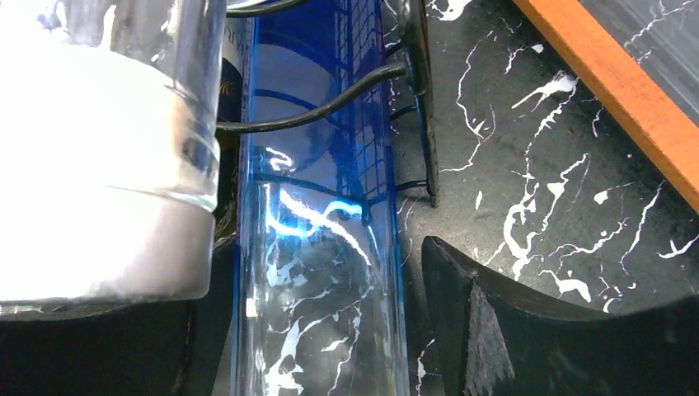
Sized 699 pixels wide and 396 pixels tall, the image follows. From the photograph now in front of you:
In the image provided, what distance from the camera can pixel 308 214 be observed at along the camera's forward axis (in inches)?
5.81

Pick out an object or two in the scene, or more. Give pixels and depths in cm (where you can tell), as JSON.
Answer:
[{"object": "black wire wine rack", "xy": [330, 107]}, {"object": "blue wine bottle", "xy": [321, 272], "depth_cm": 14.5}]

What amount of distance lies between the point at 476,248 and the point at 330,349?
0.307 ft

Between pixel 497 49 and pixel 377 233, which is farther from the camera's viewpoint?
pixel 497 49

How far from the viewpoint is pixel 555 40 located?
0.598 ft

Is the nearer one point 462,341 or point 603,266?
point 462,341

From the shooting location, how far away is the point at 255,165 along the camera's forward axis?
5.63 inches

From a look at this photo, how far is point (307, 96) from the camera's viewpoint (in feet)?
0.558

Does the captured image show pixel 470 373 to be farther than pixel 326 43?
No

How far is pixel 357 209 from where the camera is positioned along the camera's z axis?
0.155 m

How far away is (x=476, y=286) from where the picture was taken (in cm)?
9.0

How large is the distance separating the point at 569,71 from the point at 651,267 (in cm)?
11.0

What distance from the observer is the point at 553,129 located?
0.192 m

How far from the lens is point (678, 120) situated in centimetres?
15.9

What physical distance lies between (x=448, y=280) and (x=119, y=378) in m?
0.088

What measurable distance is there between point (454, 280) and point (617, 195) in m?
0.129

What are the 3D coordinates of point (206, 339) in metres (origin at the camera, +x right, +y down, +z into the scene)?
(-0.044, 0.042, 0.109)

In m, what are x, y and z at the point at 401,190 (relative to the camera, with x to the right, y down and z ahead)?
(0.029, -0.006, 0.203)
